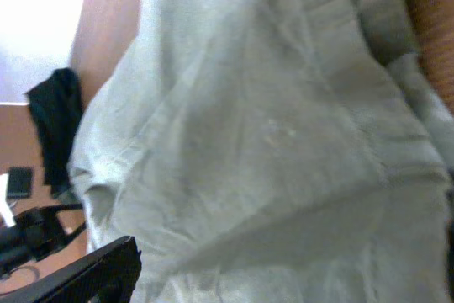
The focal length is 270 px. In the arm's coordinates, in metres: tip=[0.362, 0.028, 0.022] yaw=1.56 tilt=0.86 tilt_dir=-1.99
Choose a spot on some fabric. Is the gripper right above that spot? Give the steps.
Fabric: pixel (273, 156)
Spot straight below the gripper: (314, 229)
Error right in the image ~ -0.029 m
Error up in the image ~ 0.027 m
Image right, in the arm's axes = (cos(yaw), sin(yaw)) = (cos(1.56), sin(1.56)) = (0.011, 1.000)
Image up, in the arm's axes = (-sin(yaw), cos(yaw)) = (-1.000, 0.011)
Move = error right * image right + error up * image up = -0.029 * (0.011, 1.000) + 0.027 * (-1.000, 0.011) = (-0.027, -0.029) m
Goal = tip + move = (0.362, 0.028) + (-0.027, -0.029) = (0.335, -0.001) m
Length of the move = sqrt((-0.027)**2 + (-0.029)**2) = 0.040 m
Lined up (within 0.02 m)? 0.040 >= 0.02, so no
